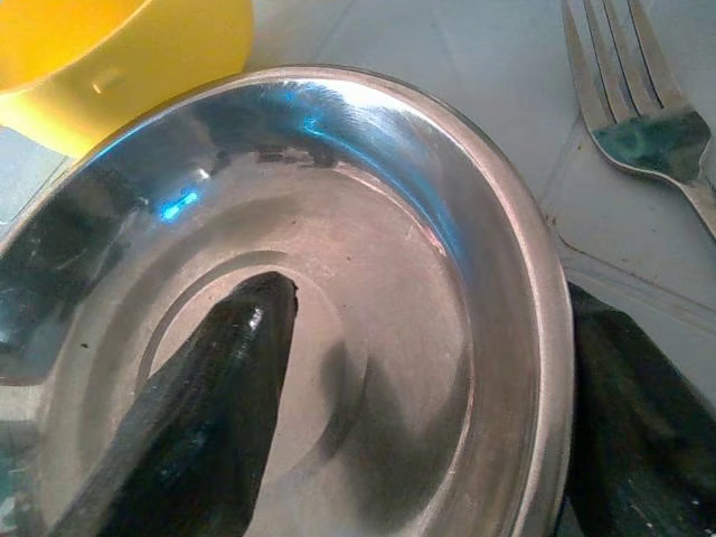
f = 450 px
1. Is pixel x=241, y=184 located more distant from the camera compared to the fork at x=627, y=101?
yes
